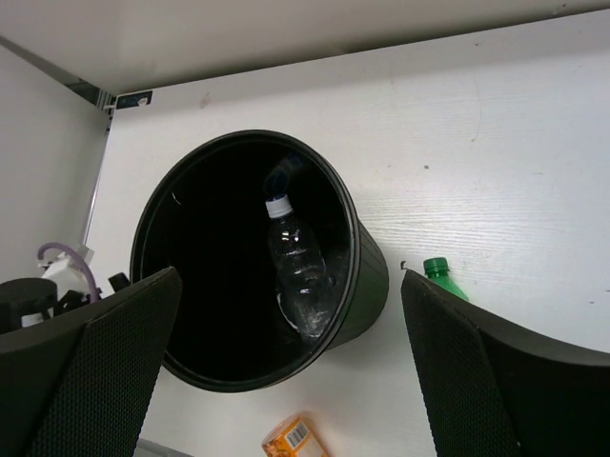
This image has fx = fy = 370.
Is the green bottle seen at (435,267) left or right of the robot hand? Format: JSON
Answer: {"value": "right"}
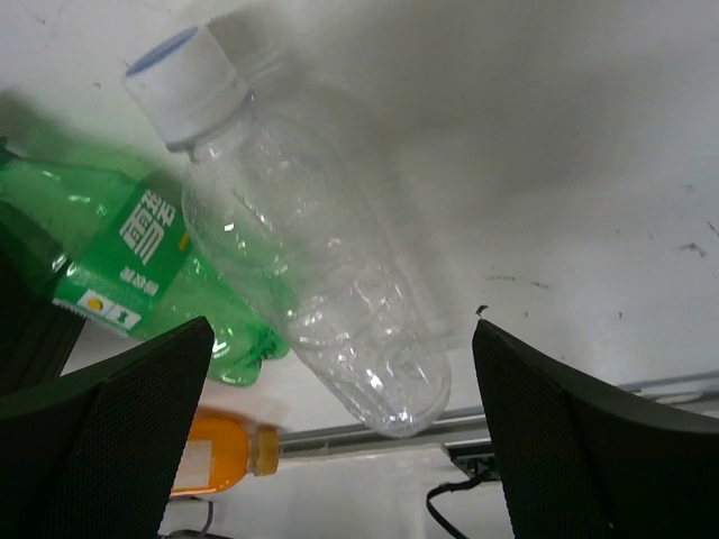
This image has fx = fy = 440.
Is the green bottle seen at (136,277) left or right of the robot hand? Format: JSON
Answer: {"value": "left"}
